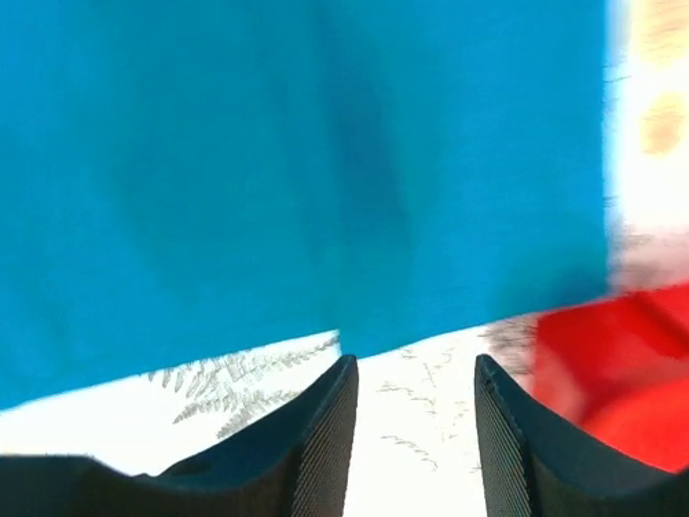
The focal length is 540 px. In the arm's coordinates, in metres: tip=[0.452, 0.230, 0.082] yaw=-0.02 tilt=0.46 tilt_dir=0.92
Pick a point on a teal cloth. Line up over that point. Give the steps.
Teal cloth: pixel (244, 153)
Where the gripper would land: (365, 262)
Offset right in the image ≈ -0.038 m
Offset up in the image ≈ 0.045 m
Image right, in the arm's axes = (cos(yaw), sin(yaw)) = (cos(-0.02), sin(-0.02)) = (1.000, -0.020)
Image up, in the arm's axes = (-sin(yaw), cos(yaw)) = (0.020, 1.000)
Move = offset right × image right + offset up × image up = -0.038 × (1.000, -0.020) + 0.045 × (0.020, 1.000) = (-0.037, 0.046) m
New position = tip + move = (0.452, 0.230) + (-0.037, 0.046) = (0.415, 0.276) m
Distance to move = √((-0.037)² + 0.046²) = 0.059 m
Lined up to begin with (within 0.02 m)? 0.059 ≥ 0.02, so no
